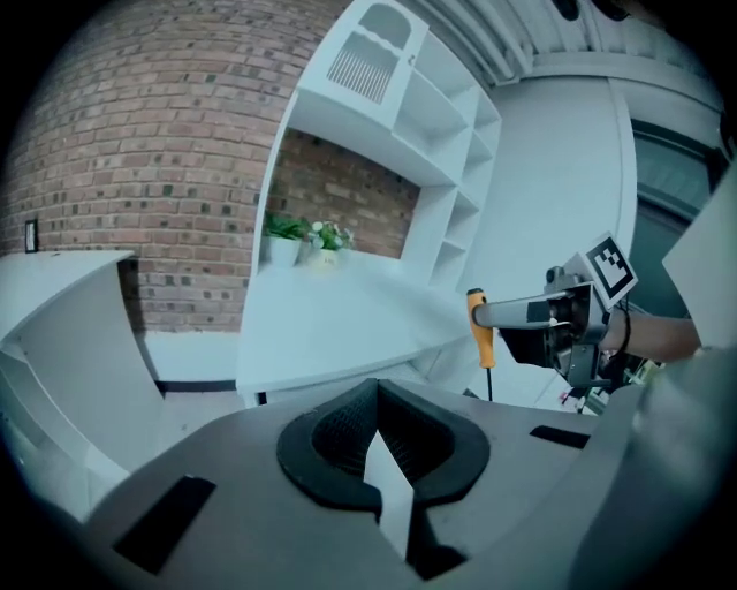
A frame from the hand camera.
**Question:** Estimate depth: the screwdriver seen at (480, 328). Give it in inches.
**Answer:** Approximately 7.3 in.

**Question:** Can you tell how far point (337, 242) is from the camera in inches?
**Answer:** Depth: 23.7 in.

**Question:** What's the as-the-crow-flies distance from point (283, 163) to the screwdriver seen at (480, 328) in inches?
**Answer:** Just about 32.3 in.

**Question:** From this vantage point, how far off is point (283, 163) in inches?
**Answer:** I'd estimate 21.7 in.

**Question:** Could you work out the distance between point (355, 187) and point (336, 271) in inches?
**Answer:** I'd say 16.7 in.

**Question:** Say which is more distant from the camera: point (301, 312) or point (241, 387).
**Answer:** Point (301, 312) lies farther out.

**Question:** Distance from point (301, 312) to point (256, 233) in inches?
**Answer:** That's roughly 10.0 in.

**Question:** From the camera, how far is point (336, 271) in inches?
**Answer:** 26.6 in from the camera.

